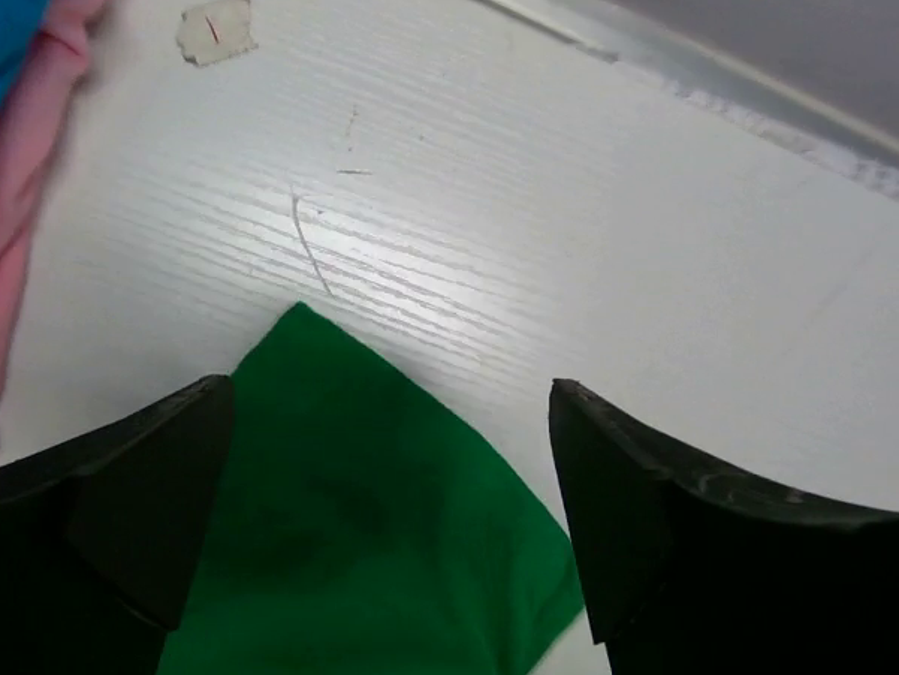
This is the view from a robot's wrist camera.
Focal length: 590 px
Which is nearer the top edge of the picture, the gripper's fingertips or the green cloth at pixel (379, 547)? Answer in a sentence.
The gripper's fingertips are nearer the top of the picture than the green cloth at pixel (379, 547).
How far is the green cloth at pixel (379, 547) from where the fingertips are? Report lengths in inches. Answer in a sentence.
The distance from the fingertips to the green cloth at pixel (379, 547) is 4.0 inches.
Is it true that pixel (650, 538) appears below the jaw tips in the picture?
Yes.
